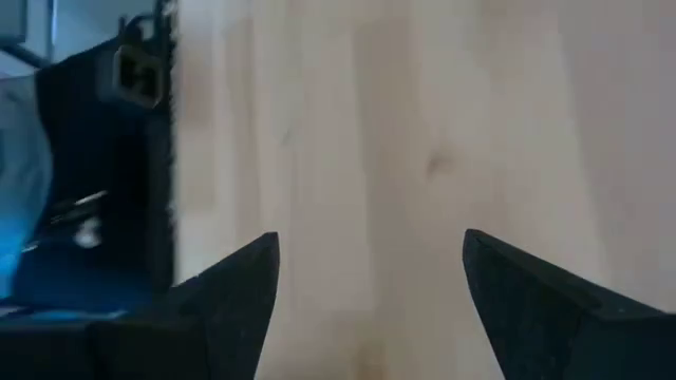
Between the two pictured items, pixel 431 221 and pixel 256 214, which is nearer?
pixel 431 221

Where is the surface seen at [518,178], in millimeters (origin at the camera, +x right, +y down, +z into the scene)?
(116, -7, 217)

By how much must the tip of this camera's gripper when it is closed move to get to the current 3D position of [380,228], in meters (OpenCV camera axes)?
(0.022, 0.009, 0.135)

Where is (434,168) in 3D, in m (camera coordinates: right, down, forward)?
(0.068, -0.015, 0.236)

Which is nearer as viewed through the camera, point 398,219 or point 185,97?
point 398,219

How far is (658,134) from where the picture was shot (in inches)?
7.63

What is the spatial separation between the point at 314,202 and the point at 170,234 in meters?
0.15

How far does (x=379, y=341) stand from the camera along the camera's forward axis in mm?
235

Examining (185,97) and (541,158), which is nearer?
(541,158)

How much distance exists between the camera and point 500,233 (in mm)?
217

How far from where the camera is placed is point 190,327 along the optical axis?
0.05 m

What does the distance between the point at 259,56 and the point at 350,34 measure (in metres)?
0.08

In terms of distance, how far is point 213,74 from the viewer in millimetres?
318

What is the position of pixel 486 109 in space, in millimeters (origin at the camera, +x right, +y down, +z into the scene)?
(101, -54, 229)

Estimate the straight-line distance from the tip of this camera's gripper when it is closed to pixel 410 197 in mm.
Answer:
137

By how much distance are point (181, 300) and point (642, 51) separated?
27.2 cm

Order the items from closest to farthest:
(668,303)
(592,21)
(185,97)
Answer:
(668,303) < (592,21) < (185,97)

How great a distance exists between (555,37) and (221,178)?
0.27m

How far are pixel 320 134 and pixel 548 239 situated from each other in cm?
17.1

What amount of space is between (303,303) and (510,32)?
24.1cm

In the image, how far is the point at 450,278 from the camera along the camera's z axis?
224 mm

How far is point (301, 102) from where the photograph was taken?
0.28 m

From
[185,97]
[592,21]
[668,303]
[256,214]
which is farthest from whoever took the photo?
[185,97]

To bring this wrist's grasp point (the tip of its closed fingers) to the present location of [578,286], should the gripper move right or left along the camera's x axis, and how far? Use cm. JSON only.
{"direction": "right", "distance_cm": 3.6}

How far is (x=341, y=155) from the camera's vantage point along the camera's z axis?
262 millimetres

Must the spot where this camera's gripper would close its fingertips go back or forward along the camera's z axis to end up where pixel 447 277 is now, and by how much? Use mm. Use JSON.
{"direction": "forward", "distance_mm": 115}

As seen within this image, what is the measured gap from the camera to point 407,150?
0.801 ft
